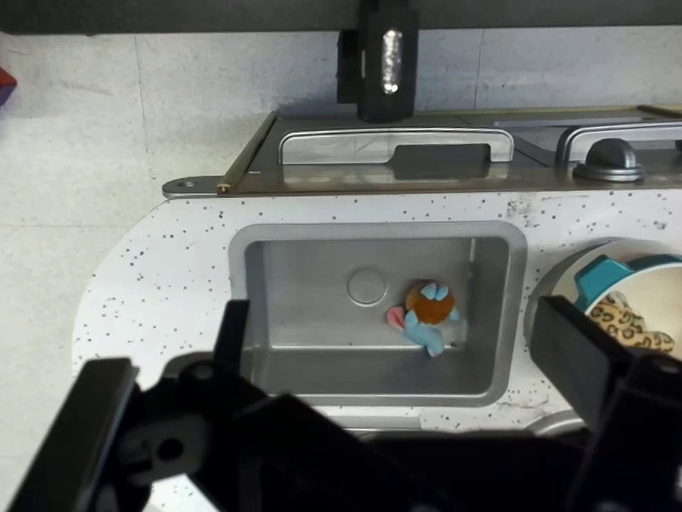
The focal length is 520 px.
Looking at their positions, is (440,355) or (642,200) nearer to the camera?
(642,200)

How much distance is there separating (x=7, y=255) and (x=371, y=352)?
99.2 cm

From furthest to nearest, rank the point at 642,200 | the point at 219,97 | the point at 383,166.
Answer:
the point at 219,97
the point at 383,166
the point at 642,200

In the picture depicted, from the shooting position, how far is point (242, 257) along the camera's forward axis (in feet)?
1.54

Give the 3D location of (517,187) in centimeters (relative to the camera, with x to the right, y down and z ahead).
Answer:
(15.0, -5.9, 45.6)

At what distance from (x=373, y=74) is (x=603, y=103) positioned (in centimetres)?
91.3

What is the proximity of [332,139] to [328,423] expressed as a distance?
1.649 feet

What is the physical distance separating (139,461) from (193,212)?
1.212ft

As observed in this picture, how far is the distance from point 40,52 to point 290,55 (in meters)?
0.49

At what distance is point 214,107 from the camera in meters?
1.02

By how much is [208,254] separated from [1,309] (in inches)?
39.83

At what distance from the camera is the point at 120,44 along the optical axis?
3.229 ft

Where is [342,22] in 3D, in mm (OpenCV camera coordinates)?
(0, -103, 230)

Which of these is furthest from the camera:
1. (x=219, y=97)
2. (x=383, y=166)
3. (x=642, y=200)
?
(x=219, y=97)

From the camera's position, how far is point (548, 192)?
1.454 ft

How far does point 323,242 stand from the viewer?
52.0 cm

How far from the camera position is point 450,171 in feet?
1.70

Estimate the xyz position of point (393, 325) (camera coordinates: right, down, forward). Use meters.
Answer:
(0.055, 0.073, 0.555)

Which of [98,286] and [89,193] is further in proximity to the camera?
[89,193]

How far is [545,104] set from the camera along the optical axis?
98.2 cm

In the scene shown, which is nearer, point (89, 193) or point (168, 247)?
point (168, 247)

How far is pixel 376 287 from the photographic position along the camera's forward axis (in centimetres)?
54.2

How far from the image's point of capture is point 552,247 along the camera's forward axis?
1.511 ft
